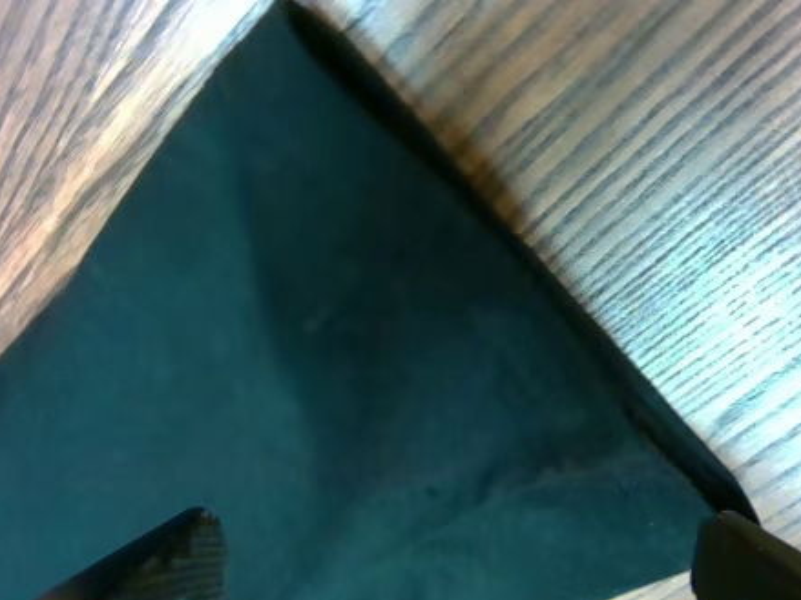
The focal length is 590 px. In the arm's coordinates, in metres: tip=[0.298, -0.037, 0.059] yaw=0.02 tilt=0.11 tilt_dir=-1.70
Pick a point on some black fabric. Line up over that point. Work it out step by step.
Black fabric: at (303, 363)
Spot straight below the gripper: (463, 329)
Offset right in the image ≈ -0.043 m
Offset up in the image ≈ -0.012 m
Image right, in the arm's axes = (cos(yaw), sin(yaw)) = (cos(0.02), sin(0.02)) = (1.000, 0.020)
Image up, in the arm's axes = (-sin(yaw), cos(yaw)) = (-0.020, 1.000)
Move = offset right × image right + offset up × image up = -0.043 × (1.000, 0.020) + (-0.012) × (-0.020, 1.000) = (-0.043, -0.013) m
New position = tip + move = (0.298, -0.037) + (-0.043, -0.013) = (0.255, -0.050) m
Distance to move = √((-0.043)² + (-0.013)²) = 0.045 m
Lined up before the move (within 0.02 m)? 0.045 ≥ 0.02, so no
